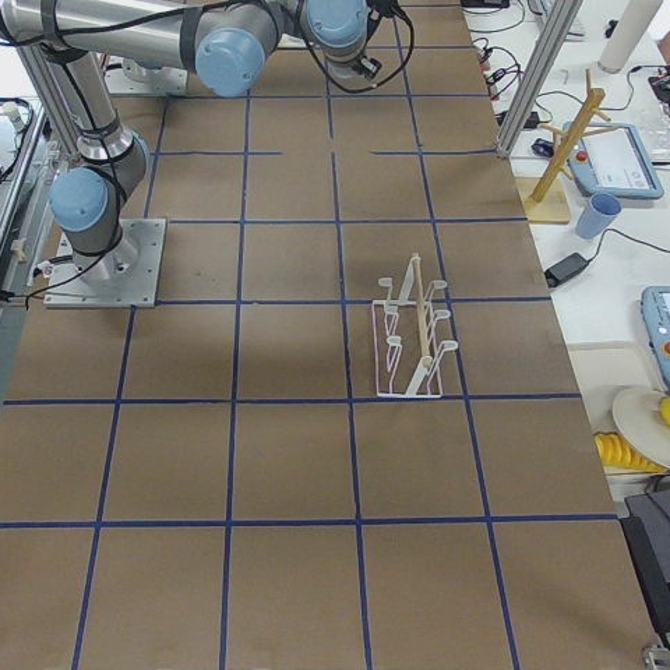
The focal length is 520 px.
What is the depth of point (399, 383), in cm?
107.6
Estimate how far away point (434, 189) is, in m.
1.349
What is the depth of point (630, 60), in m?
1.700
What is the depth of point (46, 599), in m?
0.887
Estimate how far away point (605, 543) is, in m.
0.920
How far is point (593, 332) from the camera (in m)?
1.221
